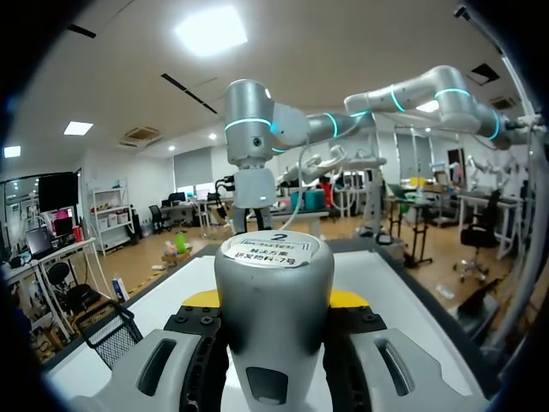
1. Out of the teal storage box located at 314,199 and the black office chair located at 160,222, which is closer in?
the teal storage box
